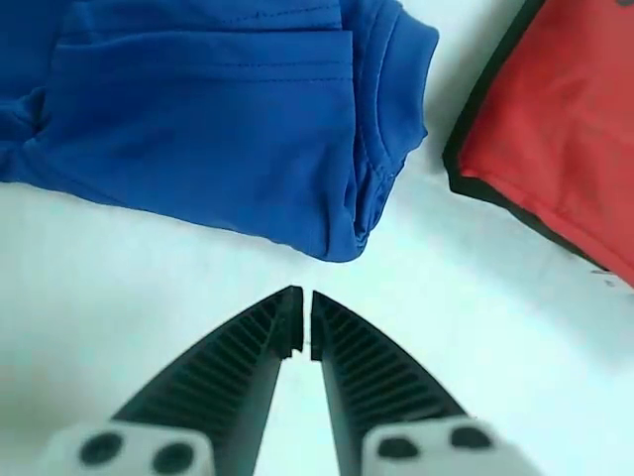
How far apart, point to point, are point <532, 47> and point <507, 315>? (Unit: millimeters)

Straight line: 117 millimeters.

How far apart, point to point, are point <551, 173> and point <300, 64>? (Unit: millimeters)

Straight line: 102 millimeters.

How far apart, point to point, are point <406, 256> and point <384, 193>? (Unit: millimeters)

Straight line: 32 millimeters.

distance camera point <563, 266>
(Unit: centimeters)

About 21 centimeters.

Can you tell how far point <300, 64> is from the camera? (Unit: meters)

About 0.17 meters from the camera.

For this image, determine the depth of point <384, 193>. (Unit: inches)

That's 8 inches.

